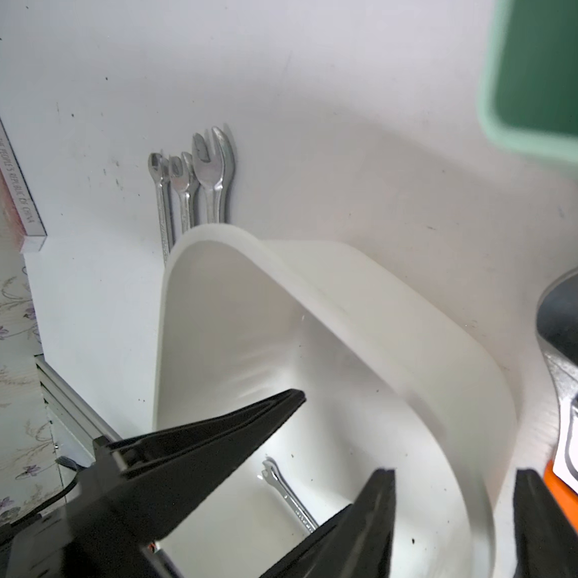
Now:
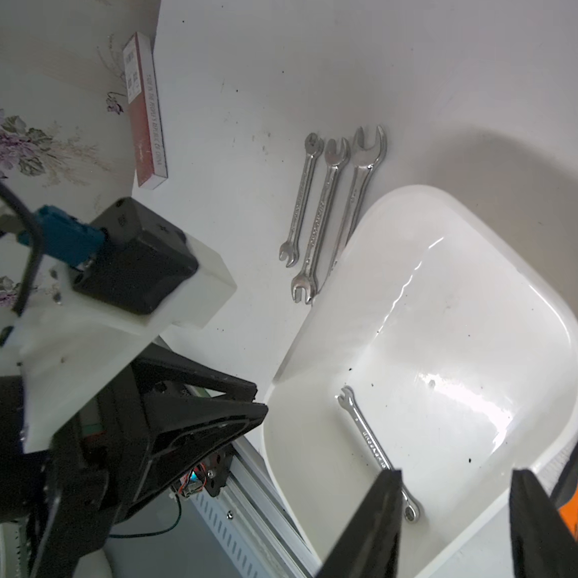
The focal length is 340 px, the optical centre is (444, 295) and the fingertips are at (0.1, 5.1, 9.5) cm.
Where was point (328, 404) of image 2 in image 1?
[252, 482]
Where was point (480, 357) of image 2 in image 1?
[394, 419]
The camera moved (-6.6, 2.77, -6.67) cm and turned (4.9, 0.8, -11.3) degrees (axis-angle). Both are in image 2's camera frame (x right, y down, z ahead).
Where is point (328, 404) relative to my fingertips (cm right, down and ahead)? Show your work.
In image 1: (252, 482)
Lens distortion: small
Corrected for the turn = (252, 482) rotated by (-4.9, -0.8, 11.3) degrees = (198, 478)
Parallax in x = 198 - 328 = -130 px
Pixels from centre = 198 - 444 = -246 px
Depth = (focal length × move right - pixels from centre × move ahead) / parallax = (340 × (-6.6) - (-246) × (-6.67)) / (-130) = (-2244 - 1640.82) / (-130) = -3884.82 / (-130) = 29.9 cm
Right of the camera ≈ -10.2 cm
Down from the camera ≈ 8.9 cm
Offset = (right, down, depth) - fingertips = (-10.2, 8.9, 29.9) - (0.1, 5.1, 9.5) = (-10.3, 3.8, 20.4) cm
Between the fingers? no
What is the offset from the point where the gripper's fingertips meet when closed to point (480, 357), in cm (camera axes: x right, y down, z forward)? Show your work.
In image 1: (394, 419)
Lens distortion: small
Corrected for the turn = (394, 419) rotated by (-4.9, -0.8, 11.3) degrees = (360, 440)
Parallax in x = 360 - 480 = -120 px
Pixels from centre = 360 - 444 = -84 px
Depth = (focal length × move right - pixels from centre × move ahead) / parallax = (340 × (-6.6) - (-84) × (-6.67)) / (-120) = (-2244 - 560.28) / (-120) = -2804.28 / (-120) = 23.4 cm
Right of the camera ≈ 2.5 cm
Down from the camera ≈ 4.0 cm
Offset = (right, down, depth) - fingertips = (2.5, 4.0, 23.4) - (0.1, 5.1, 9.5) = (2.4, -1.1, 13.9) cm
Between the fingers? no
